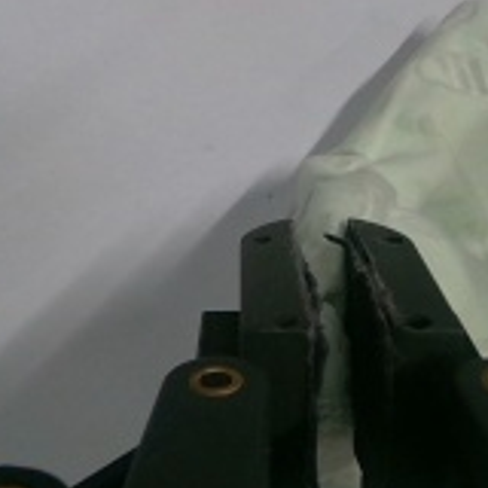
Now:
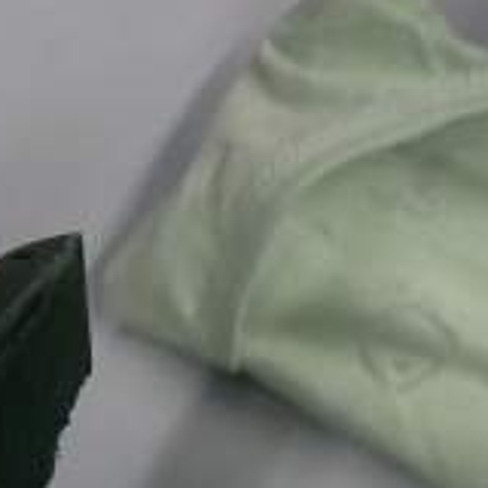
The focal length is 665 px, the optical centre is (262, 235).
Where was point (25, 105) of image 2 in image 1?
out of view
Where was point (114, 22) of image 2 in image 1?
out of view
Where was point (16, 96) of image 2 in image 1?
out of view
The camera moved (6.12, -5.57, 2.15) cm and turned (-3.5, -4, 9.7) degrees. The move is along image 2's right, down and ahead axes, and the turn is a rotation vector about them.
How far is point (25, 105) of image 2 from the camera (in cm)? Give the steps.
Same point in image 1: out of view, so can't triangulate
Estimated depth ≈ 18.5 cm
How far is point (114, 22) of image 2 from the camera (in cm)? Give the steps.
Same point in image 1: out of view, so can't triangulate
Estimated depth ≈ 21.0 cm
